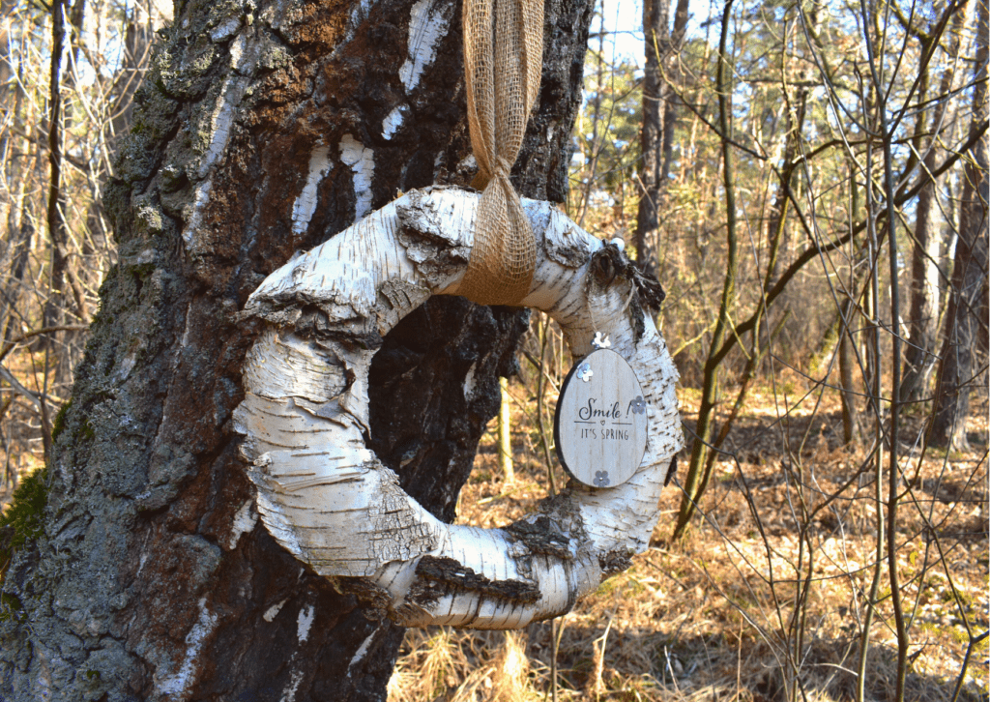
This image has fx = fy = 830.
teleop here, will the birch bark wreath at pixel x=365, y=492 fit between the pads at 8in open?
no

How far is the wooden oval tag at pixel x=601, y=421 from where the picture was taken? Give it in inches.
23.2

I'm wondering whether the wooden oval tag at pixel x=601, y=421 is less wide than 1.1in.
no

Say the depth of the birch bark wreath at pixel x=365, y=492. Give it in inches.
20.4

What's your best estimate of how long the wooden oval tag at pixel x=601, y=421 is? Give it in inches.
3.9

